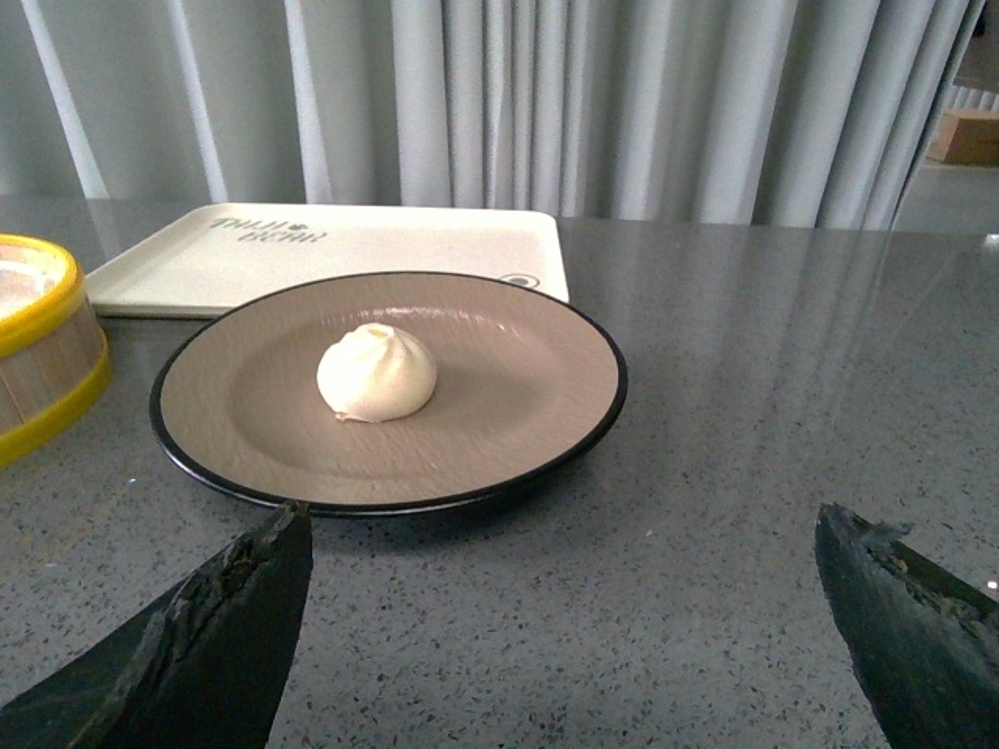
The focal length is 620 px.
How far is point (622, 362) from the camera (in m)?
0.308
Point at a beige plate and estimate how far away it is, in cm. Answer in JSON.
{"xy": [517, 358], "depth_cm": 34.7}
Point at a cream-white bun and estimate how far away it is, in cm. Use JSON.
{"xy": [376, 375], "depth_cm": 28.7}
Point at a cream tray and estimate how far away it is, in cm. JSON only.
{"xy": [314, 250], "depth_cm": 58.3}
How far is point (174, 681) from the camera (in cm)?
6.5
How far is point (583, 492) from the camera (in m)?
0.293
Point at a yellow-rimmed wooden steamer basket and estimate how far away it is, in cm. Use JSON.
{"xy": [39, 351], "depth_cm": 31.2}
